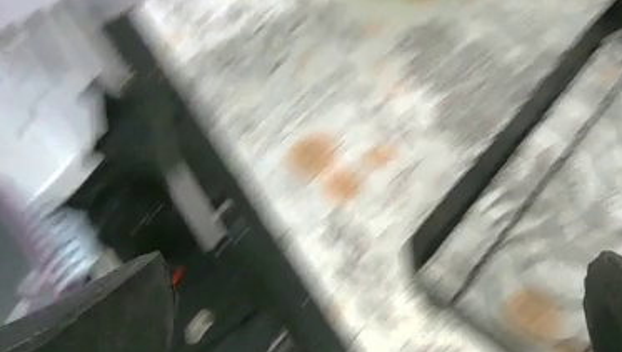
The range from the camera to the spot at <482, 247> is 52.3 cm.
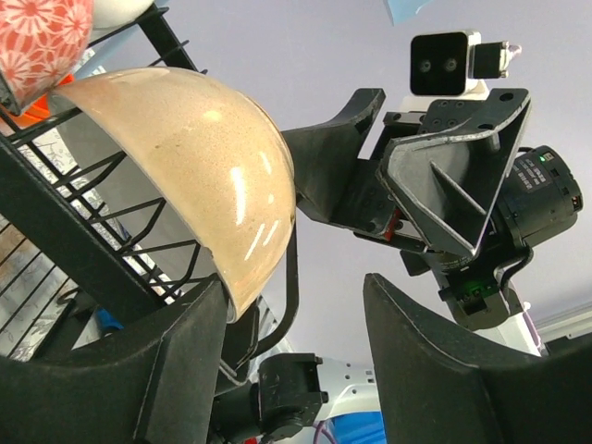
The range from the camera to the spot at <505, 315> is 33.5 cm.
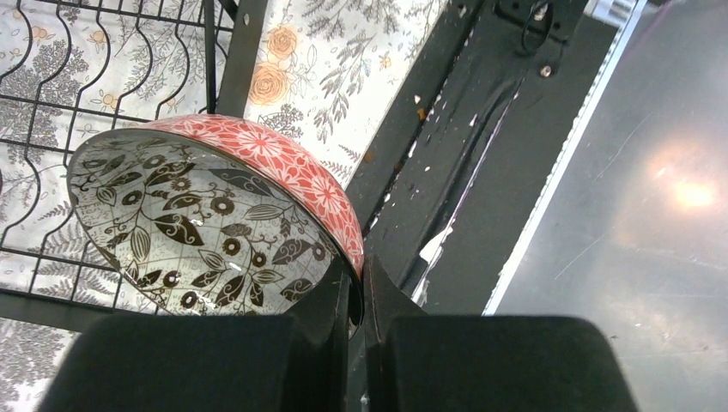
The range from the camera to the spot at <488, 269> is 31.6 cm.
